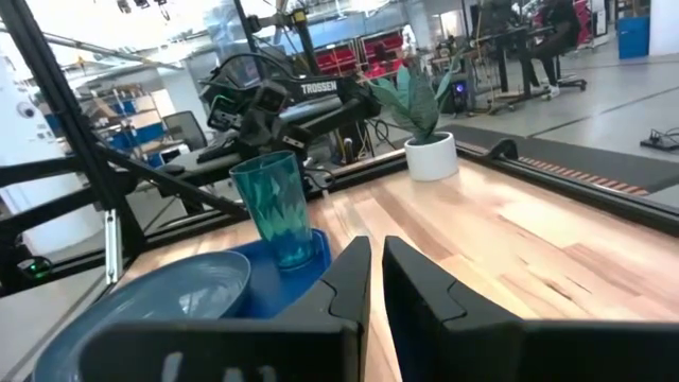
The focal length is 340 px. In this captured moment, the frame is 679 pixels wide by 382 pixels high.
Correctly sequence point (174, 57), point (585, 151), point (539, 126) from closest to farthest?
point (585, 151)
point (539, 126)
point (174, 57)

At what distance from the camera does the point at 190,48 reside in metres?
4.499

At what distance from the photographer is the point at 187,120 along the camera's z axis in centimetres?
447.8

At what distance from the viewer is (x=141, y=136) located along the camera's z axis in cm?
457.3

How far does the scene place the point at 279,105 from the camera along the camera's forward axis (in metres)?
0.640

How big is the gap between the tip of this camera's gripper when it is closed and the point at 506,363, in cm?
6.7

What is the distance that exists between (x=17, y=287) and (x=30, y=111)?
426.8cm

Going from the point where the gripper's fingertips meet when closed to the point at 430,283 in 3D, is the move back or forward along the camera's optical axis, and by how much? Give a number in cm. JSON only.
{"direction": "back", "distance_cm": 3.6}

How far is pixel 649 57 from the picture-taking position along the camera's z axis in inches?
198.23

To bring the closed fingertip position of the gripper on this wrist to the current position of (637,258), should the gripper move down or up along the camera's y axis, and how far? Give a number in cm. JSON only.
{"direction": "down", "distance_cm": 4.7}

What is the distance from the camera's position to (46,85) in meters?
0.638

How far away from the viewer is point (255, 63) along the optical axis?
2.368 feet

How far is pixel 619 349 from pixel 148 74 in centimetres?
550.8

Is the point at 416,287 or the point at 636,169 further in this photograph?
the point at 636,169

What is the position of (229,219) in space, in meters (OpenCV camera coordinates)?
(-0.254, 0.058, 0.767)

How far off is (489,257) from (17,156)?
190.42 inches

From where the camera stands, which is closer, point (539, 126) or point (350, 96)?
point (350, 96)

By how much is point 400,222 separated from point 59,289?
2.365ft

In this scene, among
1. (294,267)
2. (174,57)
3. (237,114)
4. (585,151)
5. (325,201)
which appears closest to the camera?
(294,267)

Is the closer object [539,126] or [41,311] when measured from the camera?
[41,311]

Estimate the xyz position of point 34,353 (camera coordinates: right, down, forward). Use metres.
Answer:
(-0.453, 0.236, 0.500)

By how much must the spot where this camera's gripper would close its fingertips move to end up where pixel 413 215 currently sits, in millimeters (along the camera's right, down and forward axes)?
(103, 19, 452)

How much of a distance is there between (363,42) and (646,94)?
3.310 meters

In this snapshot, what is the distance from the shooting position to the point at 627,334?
3.4 centimetres

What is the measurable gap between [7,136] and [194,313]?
461.5cm

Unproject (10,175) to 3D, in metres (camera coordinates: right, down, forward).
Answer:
(-1.000, -0.053, 1.021)

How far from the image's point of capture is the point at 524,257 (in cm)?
39.1
